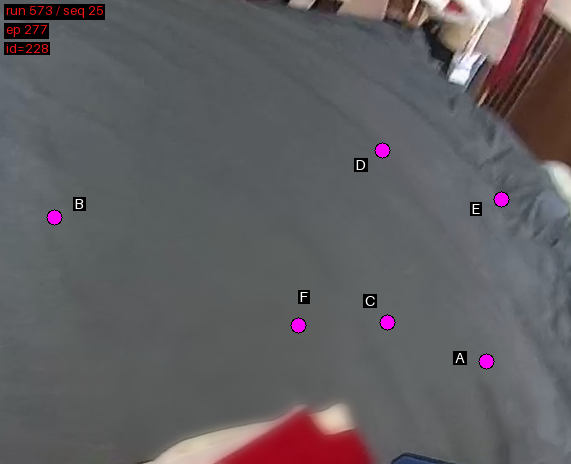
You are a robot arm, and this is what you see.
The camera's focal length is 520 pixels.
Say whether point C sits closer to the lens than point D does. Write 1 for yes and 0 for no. 1
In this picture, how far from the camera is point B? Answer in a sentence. The camera is 43.8 cm from point B.
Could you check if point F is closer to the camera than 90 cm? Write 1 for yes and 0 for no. 1
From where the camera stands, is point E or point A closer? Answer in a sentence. It looks like point A is nearer.
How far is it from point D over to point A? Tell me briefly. Close to 40.6 cm.
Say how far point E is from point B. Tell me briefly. Estimated: 85.5 cm.
